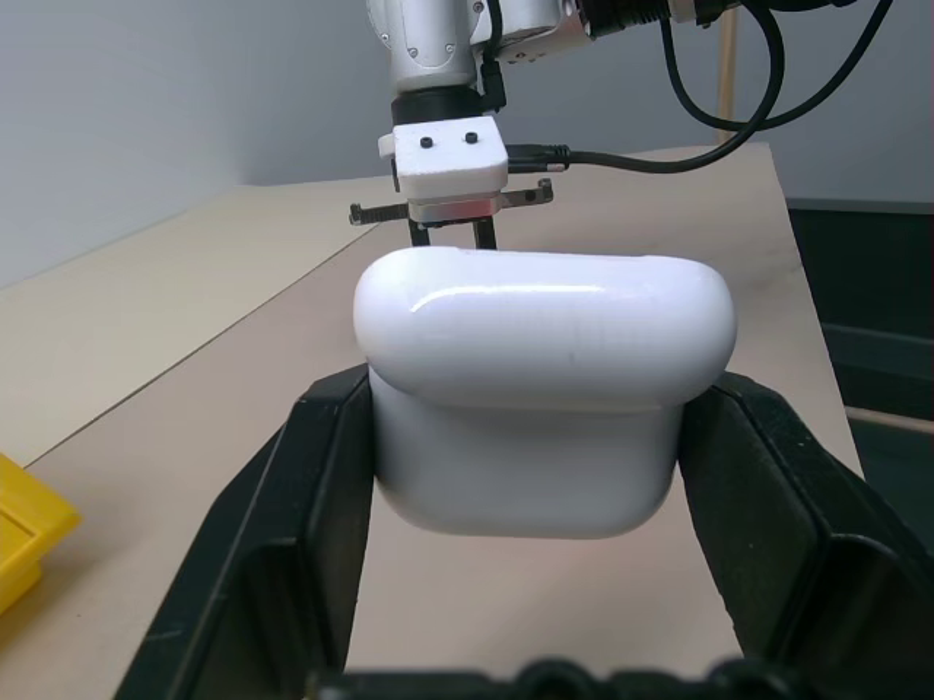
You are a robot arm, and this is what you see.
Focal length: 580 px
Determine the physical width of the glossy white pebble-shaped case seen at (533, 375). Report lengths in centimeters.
4.3 cm
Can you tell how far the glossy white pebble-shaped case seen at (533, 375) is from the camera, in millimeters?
71 mm
